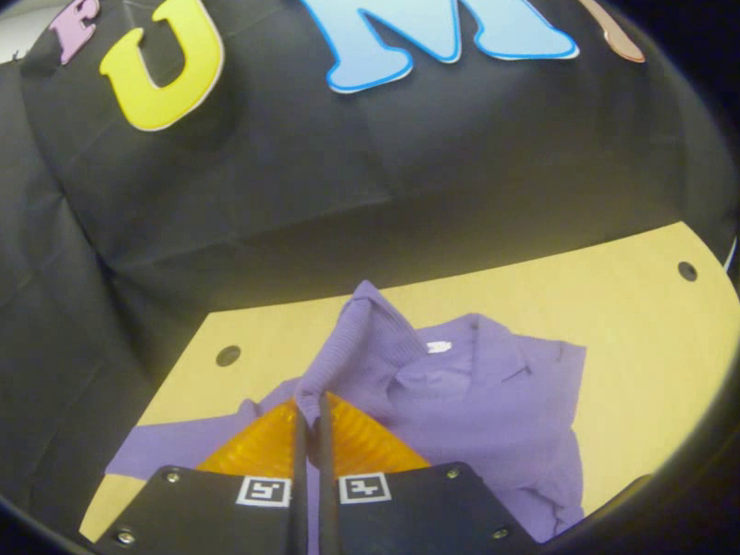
Has pixel (364, 141) got more than 27 centimetres of space between it and the camera? (Y/N)

Y

How far is pixel (494, 405) from me, looking through this camera, in centimeters?

28.1 centimetres

camera to the purple garment at (494, 400) distance pls
Use centimeters.

28.7 centimetres

Find the distance between pixel (526, 244) and the camera. Use centimeters.

45.9 centimetres

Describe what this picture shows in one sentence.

A gripper with orange fingers is pinching a purple garment on a light wooden table, in front of a black cloth backdrop with colourful letters on it.

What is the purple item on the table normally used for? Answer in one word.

Wearing

